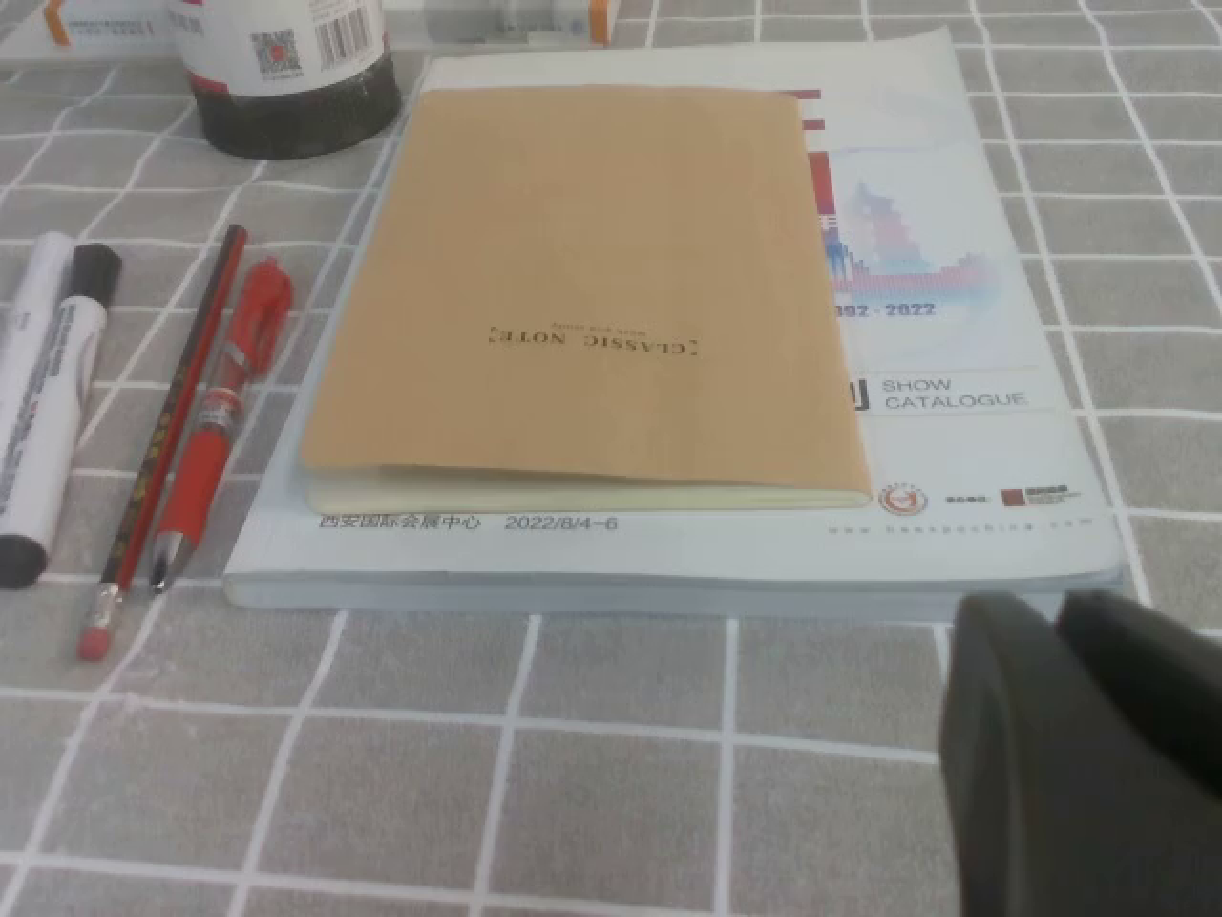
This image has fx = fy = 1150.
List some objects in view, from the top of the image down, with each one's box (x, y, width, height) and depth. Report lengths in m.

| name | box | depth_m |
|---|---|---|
| white catalogue book | [225, 32, 898, 589] | 0.296 |
| brown notebook | [300, 86, 569, 426] | 0.338 |
| dark red pencil | [78, 225, 170, 436] | 0.282 |
| white marker | [0, 245, 122, 343] | 0.315 |
| red pen | [151, 258, 141, 336] | 0.357 |

